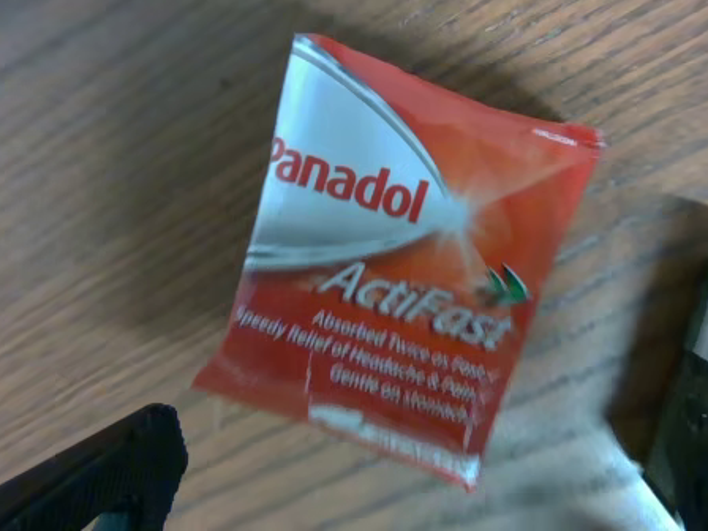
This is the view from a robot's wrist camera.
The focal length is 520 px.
Q: If the hand keeps moving straight where it points, how far until the fingertips are level with the red Panadol ActiFast packet at (x=425, y=184)?
a. 3.5cm
b. 9.6cm
c. 5.8cm
d. 2.1cm
A: a
Q: Estimate the sideways and vertical offset of the red Panadol ActiFast packet at (x=425, y=184) from the gripper's line of sight.
a. right 0.4cm; up 3.6cm
b. right 0.4cm; down 3.6cm
A: a
